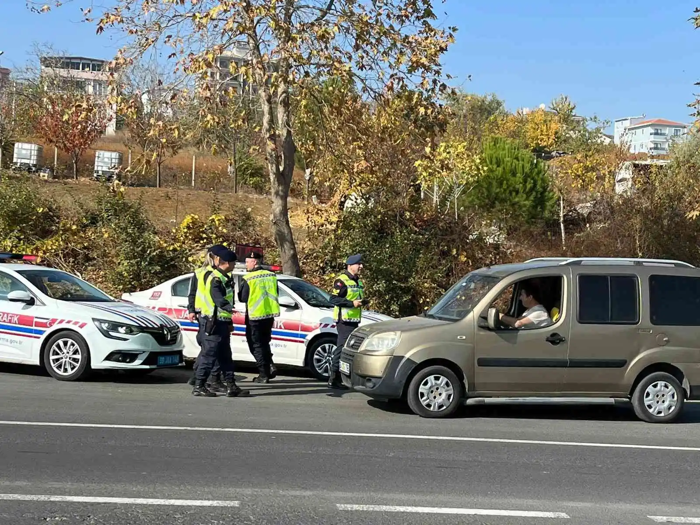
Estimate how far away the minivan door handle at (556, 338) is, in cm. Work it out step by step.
Opposite edges: (545, 339), (565, 339)
Actual size: about 22.2 cm
Apparent size = 565 - 545 = 20 px
Focal length: about 850 px
Distance = focal length * actual size / apparent size = 850 * 22.2 / 20 = 943.5 cm
